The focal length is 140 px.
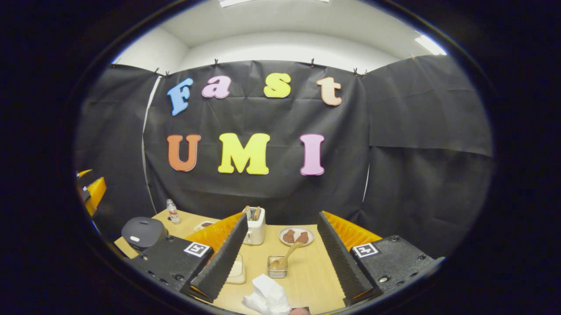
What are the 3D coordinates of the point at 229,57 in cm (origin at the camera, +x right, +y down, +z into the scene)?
(-51.2, -112.8, 95.5)

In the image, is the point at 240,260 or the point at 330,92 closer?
the point at 240,260

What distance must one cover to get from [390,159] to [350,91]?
2.248ft

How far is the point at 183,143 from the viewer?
2.963 feet

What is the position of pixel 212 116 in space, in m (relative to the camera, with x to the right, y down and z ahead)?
(-0.532, -0.377, 0.947)

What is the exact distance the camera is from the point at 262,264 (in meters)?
0.471

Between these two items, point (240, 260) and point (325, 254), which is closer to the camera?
point (240, 260)

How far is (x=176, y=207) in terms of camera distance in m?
0.897

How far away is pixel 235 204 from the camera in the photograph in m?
0.960

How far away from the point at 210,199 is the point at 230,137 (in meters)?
0.544

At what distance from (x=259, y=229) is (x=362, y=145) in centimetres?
94.5

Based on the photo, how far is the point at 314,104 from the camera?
0.976m

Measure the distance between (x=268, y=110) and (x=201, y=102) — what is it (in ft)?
1.810

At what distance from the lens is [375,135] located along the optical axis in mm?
893

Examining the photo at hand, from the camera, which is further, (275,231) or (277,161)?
(277,161)

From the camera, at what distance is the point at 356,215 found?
978mm

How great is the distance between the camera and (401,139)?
66.2 centimetres

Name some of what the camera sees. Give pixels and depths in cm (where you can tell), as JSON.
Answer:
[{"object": "small clear container", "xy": [277, 267]}, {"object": "cooker", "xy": [143, 232]}, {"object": "white holder", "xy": [254, 225], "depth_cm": 60.6}, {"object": "plate", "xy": [296, 236], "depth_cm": 72.6}]
